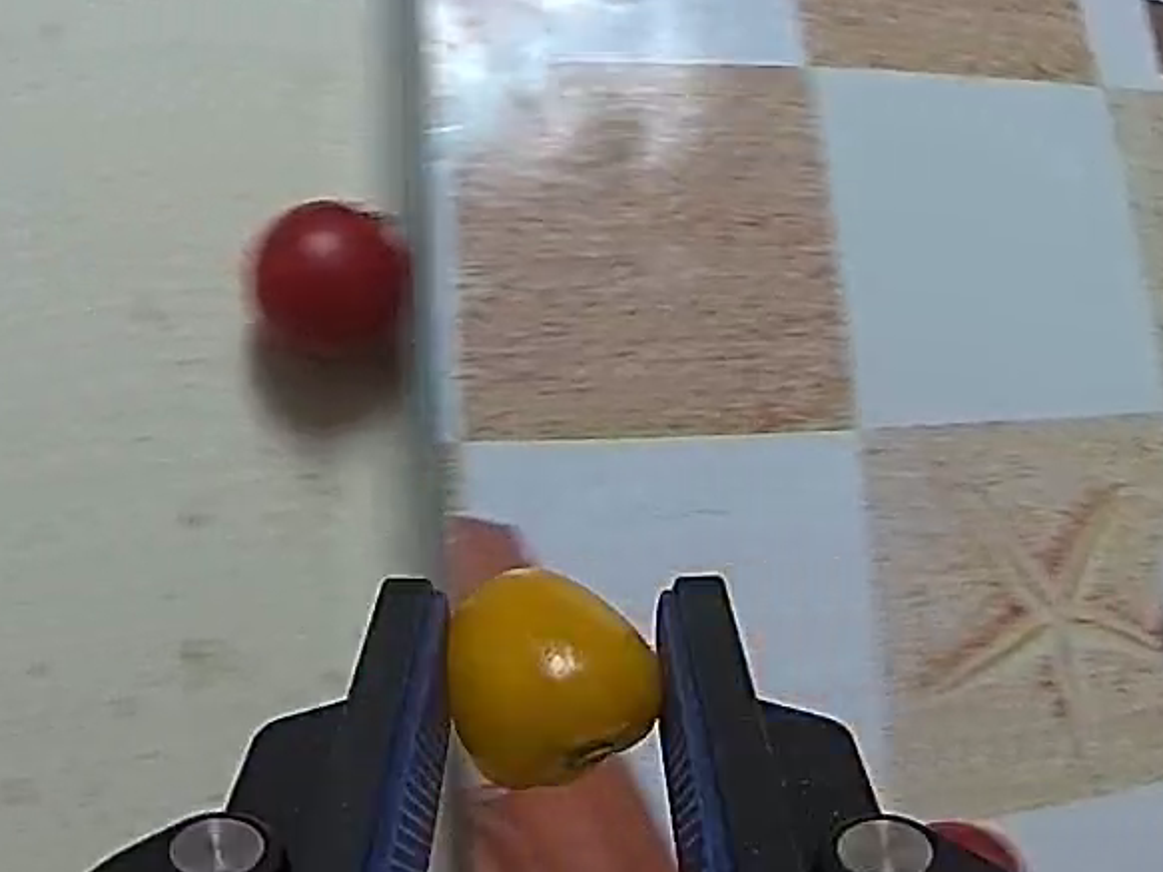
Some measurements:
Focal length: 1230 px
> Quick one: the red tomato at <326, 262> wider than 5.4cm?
no
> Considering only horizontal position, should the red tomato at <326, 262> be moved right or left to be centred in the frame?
right
